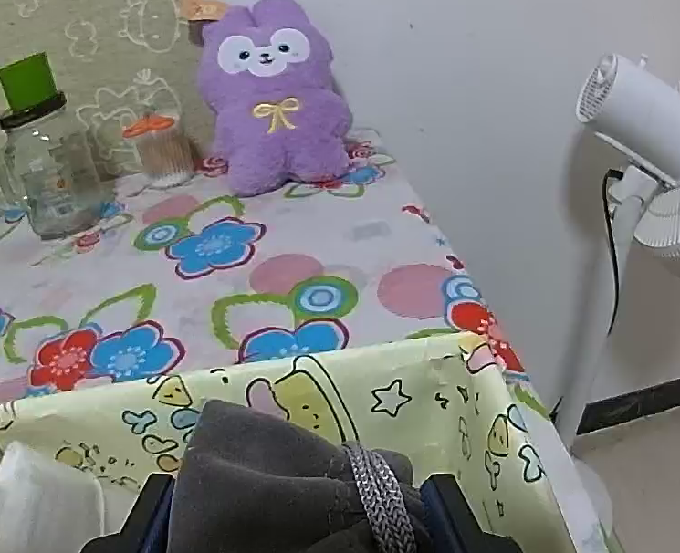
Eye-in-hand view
Prompt: Who's farther from the camera here, point (544, 550) or point (136, 403)?
Response: point (136, 403)

Prompt: Who's farther from the camera here, point (60, 94) or point (604, 465)?
Response: point (604, 465)

Prompt: Who's farther from the camera here, point (530, 321) or point (645, 136)?
Response: point (530, 321)

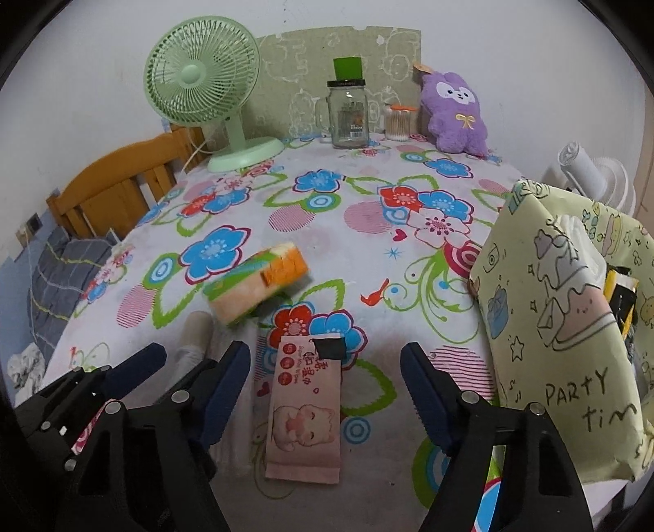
Prompt: Who's farther from the camera here, point (123, 401) or point (469, 403)?
Response: point (123, 401)

Prompt: Who's farther from the camera here, point (277, 349) or point (387, 378)?
Response: point (277, 349)

Prompt: Who's farther from the camera here, point (390, 373) or point (246, 151)?
Response: point (246, 151)

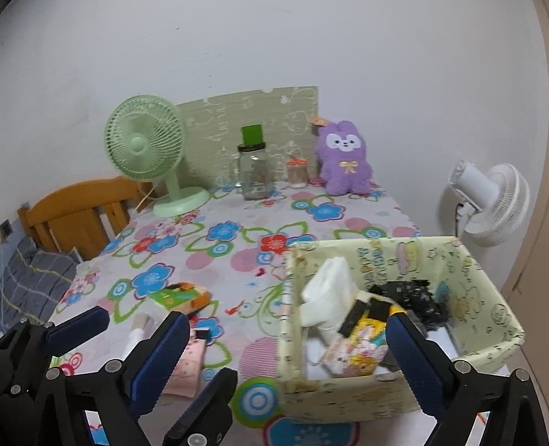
Prompt: Who's farther from the camera here, point (178, 195) or point (270, 339)?
Response: point (178, 195)

Prompt: Who's farther from the camera here, point (343, 38) or point (431, 194)?
Response: point (431, 194)

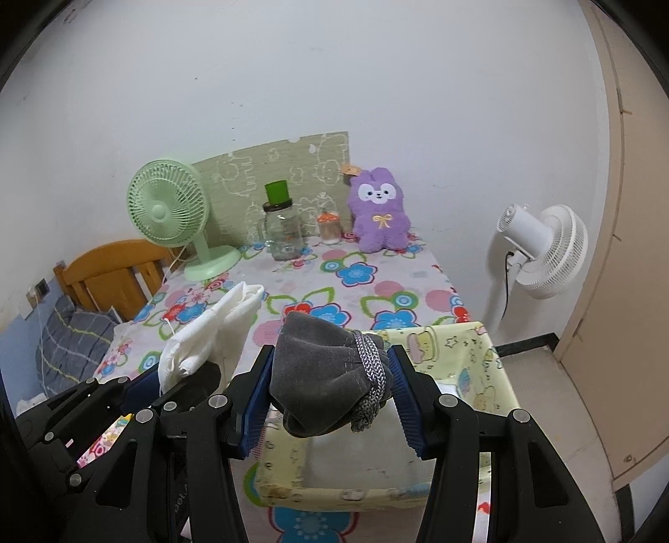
Prompt: Who's farther from the camera here, point (122, 370) or point (444, 149)?
Response: point (444, 149)

Prompt: Who's farther from the camera here, point (477, 211) or point (389, 97)?
Response: point (477, 211)

